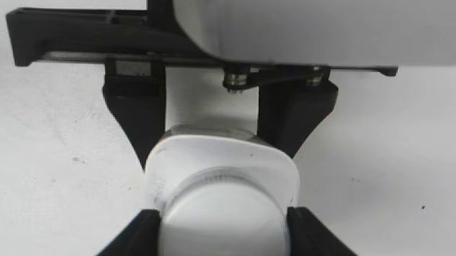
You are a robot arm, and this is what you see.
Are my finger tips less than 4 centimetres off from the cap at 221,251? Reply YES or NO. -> YES
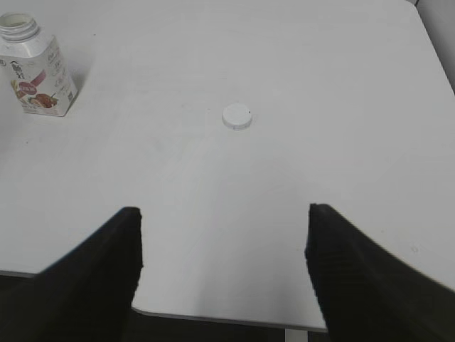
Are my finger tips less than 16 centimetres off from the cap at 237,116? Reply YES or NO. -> NO
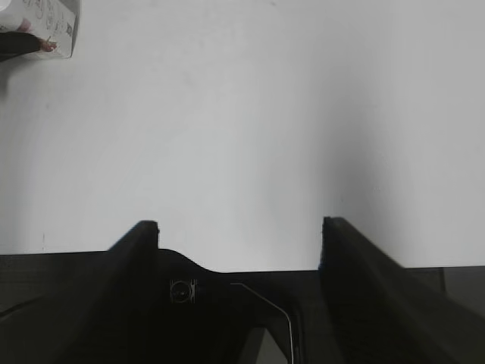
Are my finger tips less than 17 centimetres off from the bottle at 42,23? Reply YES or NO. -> NO
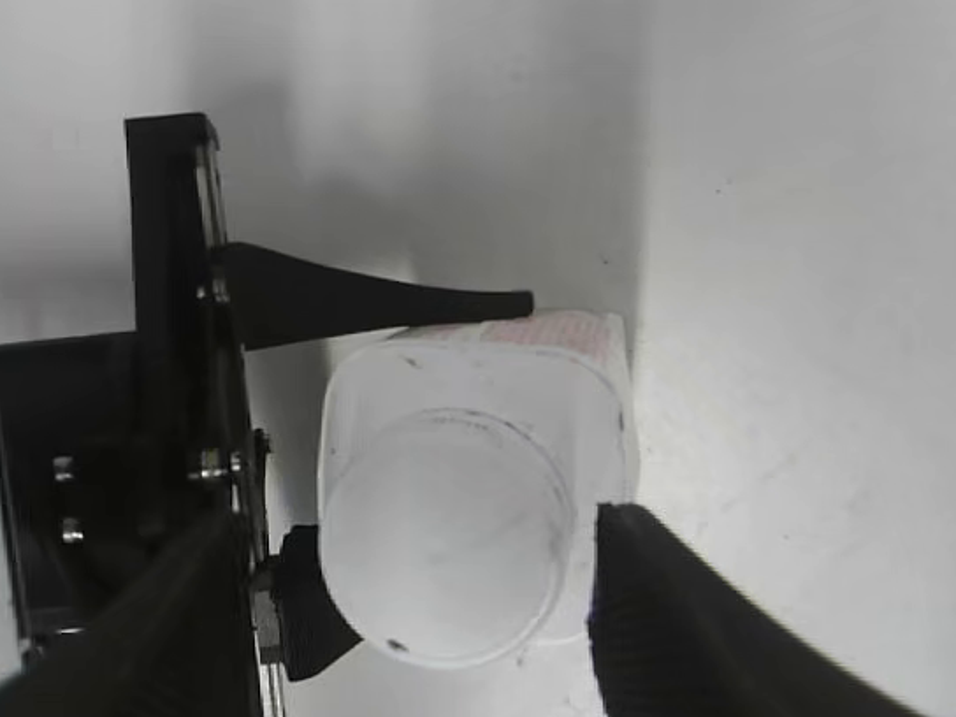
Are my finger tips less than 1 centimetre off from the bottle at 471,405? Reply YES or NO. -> NO
